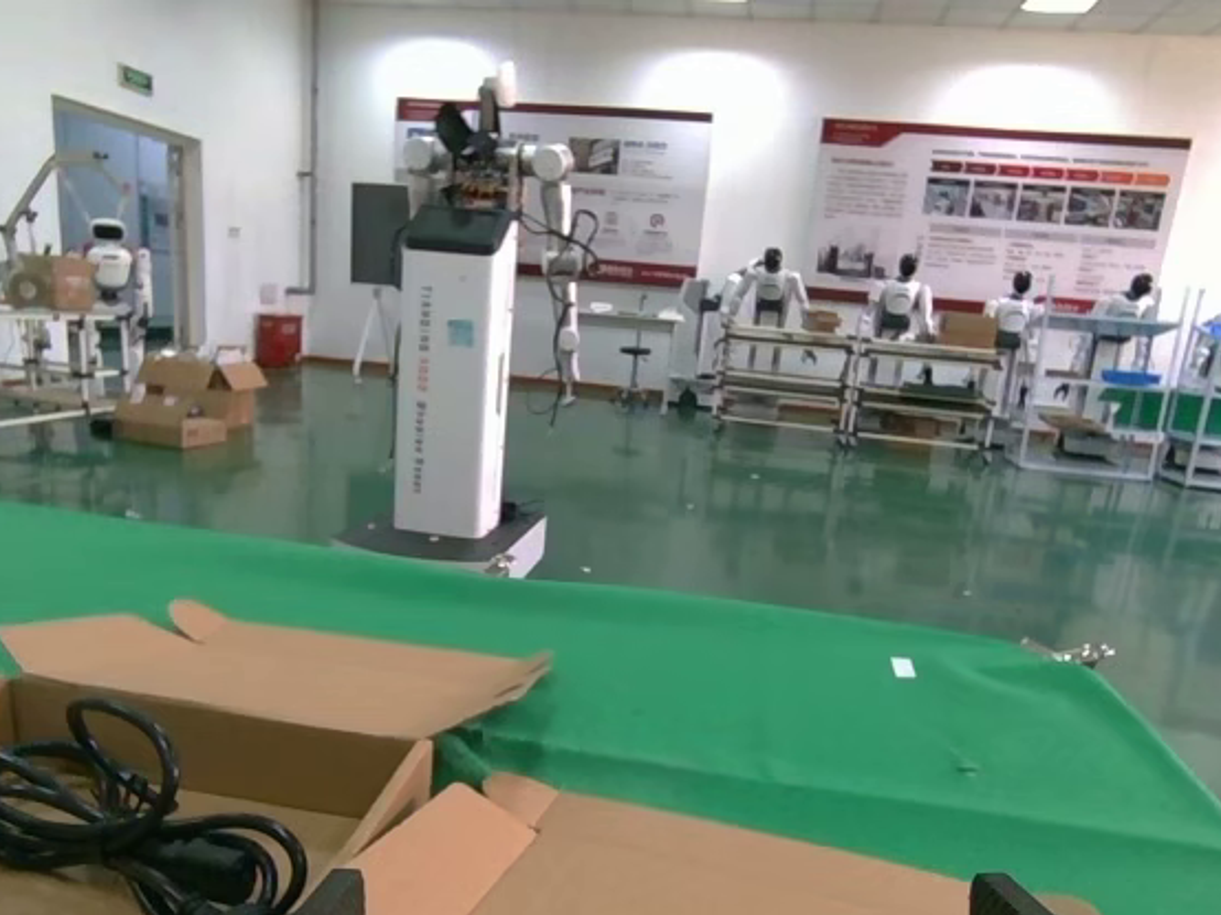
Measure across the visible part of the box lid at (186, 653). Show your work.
Actual span: about 31.2 cm
Edge pixels: (8, 626), (507, 702)
Apparent span = sqrt((507 - 8)^2 + (702 - 626)^2) = 505 px
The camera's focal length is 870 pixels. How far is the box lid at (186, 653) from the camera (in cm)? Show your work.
Depth = focal length * actual span / apparent span = 870 * 31.2 / 505 = 53.8 cm
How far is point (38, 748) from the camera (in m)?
0.449
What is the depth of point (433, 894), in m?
0.356
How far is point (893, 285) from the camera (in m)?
6.295
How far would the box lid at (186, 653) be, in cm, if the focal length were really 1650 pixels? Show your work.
Depth = focal length * actual span / apparent span = 1650 * 31.2 / 505 = 101.9 cm
